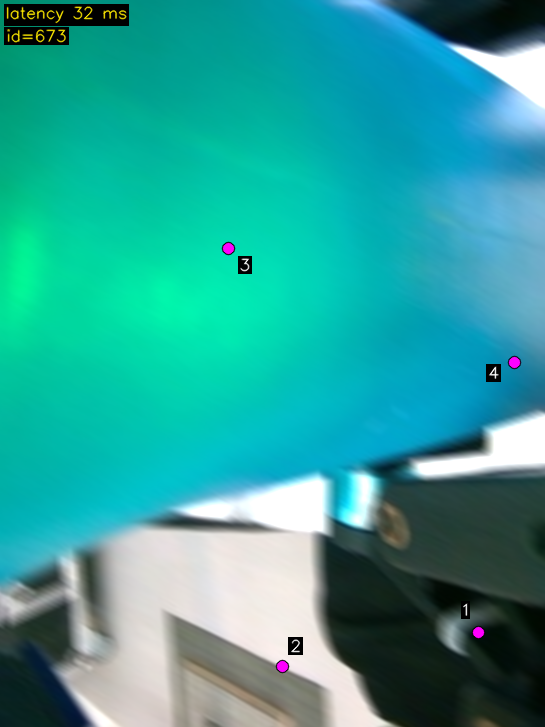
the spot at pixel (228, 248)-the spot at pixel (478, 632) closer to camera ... the spot at pixel (228, 248)
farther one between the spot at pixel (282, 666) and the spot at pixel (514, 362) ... the spot at pixel (282, 666)
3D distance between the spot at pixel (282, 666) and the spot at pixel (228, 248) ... 136 centimeters
